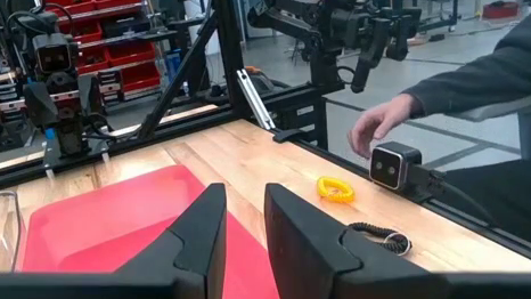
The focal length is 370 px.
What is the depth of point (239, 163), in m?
0.61
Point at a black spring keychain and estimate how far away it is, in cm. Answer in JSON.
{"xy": [398, 241], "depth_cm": 35.3}
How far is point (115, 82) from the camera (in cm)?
60.8
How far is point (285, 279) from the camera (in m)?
0.09
